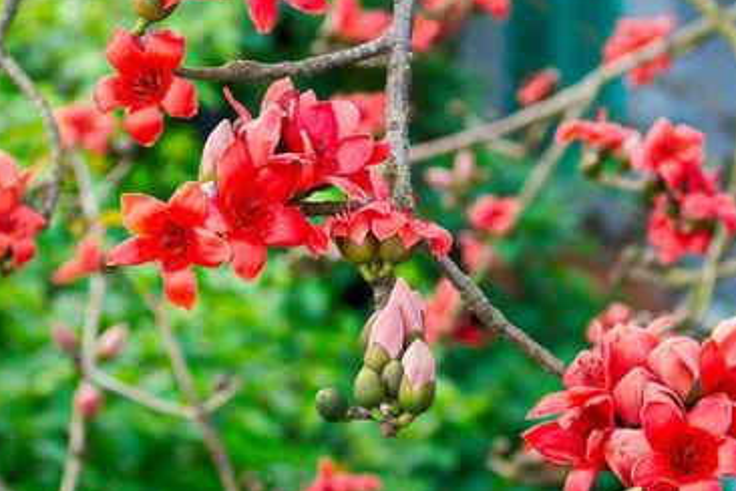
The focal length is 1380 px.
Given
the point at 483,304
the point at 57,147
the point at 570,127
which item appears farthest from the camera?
the point at 570,127

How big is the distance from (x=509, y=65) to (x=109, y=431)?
4.20 metres

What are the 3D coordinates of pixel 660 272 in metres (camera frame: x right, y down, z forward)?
(0.47, 0.04, 2.20)

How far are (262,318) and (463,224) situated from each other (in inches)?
55.9

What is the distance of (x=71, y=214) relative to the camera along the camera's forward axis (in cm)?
200

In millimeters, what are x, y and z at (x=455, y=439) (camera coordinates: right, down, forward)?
(240, 533, 3763)

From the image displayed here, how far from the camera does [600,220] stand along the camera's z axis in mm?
5930

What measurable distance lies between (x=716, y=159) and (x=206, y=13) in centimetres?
152

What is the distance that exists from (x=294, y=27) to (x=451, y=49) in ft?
2.45

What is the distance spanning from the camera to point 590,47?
673 cm

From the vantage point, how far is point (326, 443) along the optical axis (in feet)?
10.5

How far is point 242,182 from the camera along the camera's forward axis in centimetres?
74

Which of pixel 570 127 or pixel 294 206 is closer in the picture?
pixel 294 206

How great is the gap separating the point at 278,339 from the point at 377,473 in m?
0.39

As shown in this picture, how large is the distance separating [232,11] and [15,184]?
2.65 metres

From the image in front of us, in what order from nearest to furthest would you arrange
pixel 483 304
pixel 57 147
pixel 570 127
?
pixel 483 304 → pixel 57 147 → pixel 570 127

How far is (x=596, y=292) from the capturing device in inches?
188

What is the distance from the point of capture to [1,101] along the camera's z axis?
10.9 feet

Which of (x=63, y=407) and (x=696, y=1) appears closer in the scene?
(x=696, y=1)

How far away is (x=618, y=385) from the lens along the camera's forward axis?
0.70 m

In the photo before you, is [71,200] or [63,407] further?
[63,407]

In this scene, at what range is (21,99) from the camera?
3322mm

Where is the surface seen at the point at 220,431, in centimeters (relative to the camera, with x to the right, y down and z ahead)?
(-30, 38, 281)
